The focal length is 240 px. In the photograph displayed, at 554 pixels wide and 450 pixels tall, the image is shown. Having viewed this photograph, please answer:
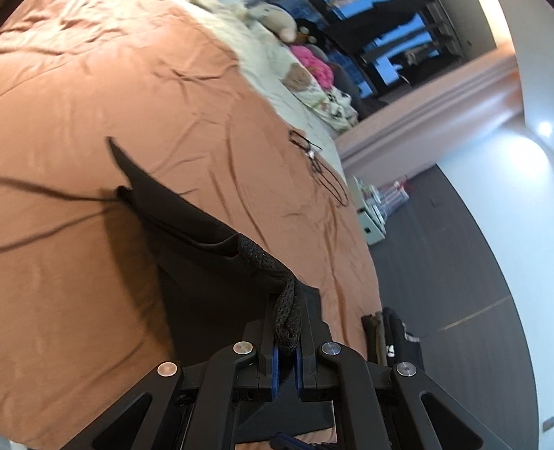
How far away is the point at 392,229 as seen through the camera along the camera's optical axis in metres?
1.821

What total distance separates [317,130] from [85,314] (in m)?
1.404

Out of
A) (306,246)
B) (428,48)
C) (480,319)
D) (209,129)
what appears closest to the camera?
(209,129)

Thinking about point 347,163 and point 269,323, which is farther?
point 347,163

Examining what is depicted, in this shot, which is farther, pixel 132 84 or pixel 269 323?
pixel 132 84

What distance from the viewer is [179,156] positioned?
1.325ft

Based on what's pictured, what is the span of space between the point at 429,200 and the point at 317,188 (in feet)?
4.663

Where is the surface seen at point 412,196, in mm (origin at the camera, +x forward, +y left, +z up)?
(1829, -1137, 251)

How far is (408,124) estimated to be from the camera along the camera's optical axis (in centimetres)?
142.8

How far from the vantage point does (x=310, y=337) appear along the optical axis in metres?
0.084

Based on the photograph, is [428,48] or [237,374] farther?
[428,48]

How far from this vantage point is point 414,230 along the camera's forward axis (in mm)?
1682

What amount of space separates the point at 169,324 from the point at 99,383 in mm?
114

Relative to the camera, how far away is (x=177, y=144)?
0.411 metres

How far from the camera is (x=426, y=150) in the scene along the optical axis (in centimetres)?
160.5

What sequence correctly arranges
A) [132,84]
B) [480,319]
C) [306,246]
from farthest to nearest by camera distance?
[480,319] → [306,246] → [132,84]

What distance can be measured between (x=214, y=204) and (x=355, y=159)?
1.505 metres

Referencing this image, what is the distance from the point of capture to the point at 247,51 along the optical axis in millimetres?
825

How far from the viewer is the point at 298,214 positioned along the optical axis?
645 mm

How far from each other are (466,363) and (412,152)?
156.0 cm

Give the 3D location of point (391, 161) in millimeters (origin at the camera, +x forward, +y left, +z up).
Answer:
(1695, -875, 500)

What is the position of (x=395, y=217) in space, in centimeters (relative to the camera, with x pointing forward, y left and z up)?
(185.2, -97.7, 7.2)

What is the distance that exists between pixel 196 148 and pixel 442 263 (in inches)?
66.17
